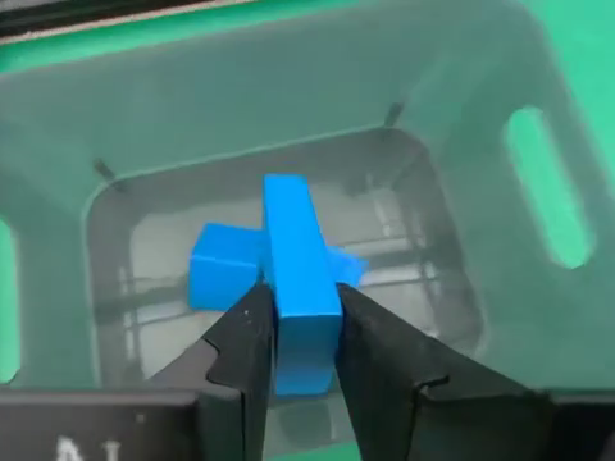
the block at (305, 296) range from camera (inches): 3.6
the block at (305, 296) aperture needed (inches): 0.6
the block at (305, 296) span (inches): 2.6
